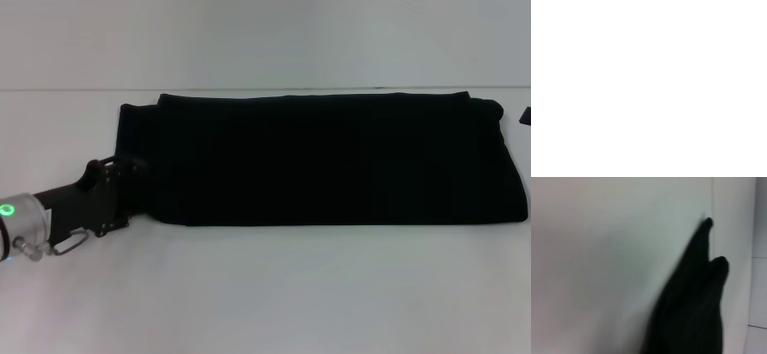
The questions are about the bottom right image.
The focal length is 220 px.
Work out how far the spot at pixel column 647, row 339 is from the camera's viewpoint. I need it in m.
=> 0.180
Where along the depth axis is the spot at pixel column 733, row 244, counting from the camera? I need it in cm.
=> 50.0
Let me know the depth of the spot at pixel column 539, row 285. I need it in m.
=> 0.090
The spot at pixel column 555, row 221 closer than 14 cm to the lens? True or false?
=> true
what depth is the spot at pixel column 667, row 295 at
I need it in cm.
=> 20.0
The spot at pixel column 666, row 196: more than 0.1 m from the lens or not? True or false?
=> true
